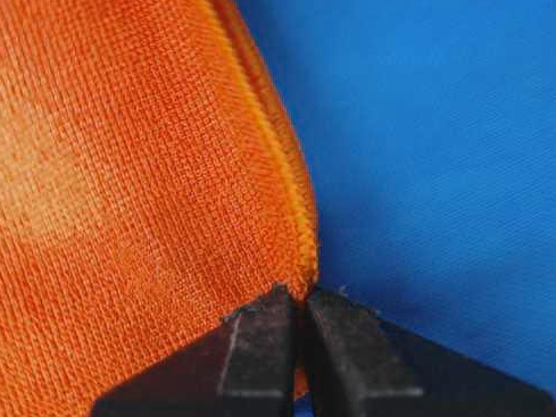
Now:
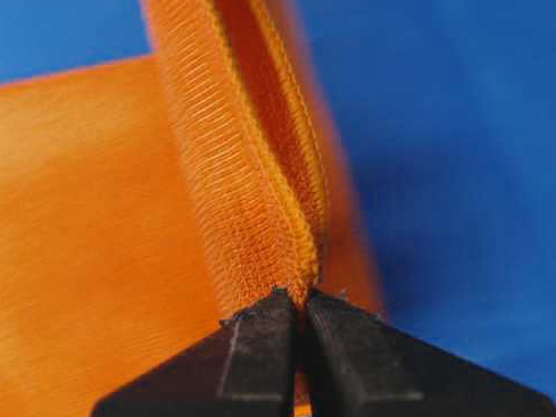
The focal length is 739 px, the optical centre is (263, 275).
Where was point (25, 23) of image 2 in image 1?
out of view
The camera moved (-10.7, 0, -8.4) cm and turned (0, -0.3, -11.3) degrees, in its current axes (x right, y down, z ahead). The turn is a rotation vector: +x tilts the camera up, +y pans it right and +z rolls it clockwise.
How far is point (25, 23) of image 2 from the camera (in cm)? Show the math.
Match in image 1: out of view, so can't triangulate
Estimated depth ≈ 29.5 cm
